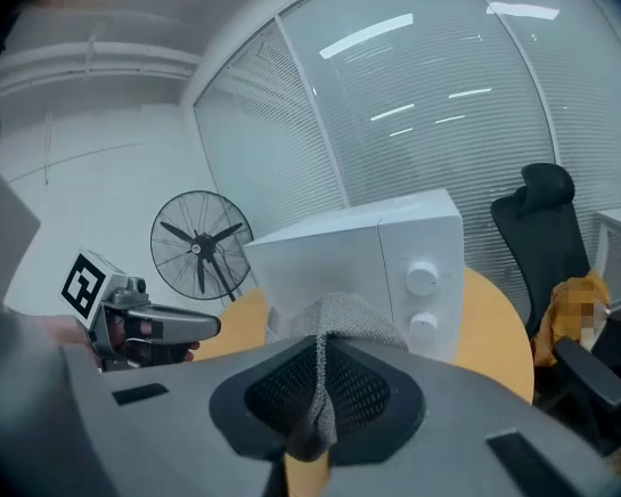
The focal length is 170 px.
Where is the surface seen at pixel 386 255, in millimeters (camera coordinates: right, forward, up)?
(96, 205, -9)

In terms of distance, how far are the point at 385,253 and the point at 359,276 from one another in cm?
5.8

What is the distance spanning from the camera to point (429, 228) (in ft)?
0.524

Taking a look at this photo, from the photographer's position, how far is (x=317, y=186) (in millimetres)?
930

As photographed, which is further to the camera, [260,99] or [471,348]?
[260,99]

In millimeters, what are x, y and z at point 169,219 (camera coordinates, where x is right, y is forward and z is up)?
(-986, 1017, 204)

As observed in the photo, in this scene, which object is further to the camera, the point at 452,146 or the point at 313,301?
the point at 452,146

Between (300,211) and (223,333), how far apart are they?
77.2cm

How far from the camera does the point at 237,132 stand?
1.073 metres

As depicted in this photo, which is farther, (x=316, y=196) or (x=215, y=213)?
(x=215, y=213)

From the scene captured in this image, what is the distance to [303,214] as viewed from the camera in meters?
1.044

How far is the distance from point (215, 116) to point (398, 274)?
1.697 m

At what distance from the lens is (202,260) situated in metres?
1.126

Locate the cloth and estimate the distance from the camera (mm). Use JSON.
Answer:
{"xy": [341, 316], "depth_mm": 102}

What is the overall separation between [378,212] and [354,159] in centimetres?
63.5

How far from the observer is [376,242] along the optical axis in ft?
0.677

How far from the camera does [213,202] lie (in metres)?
1.078

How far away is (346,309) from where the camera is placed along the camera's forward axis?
105 millimetres

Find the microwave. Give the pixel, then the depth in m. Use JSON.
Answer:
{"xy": [377, 262], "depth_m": 0.216}
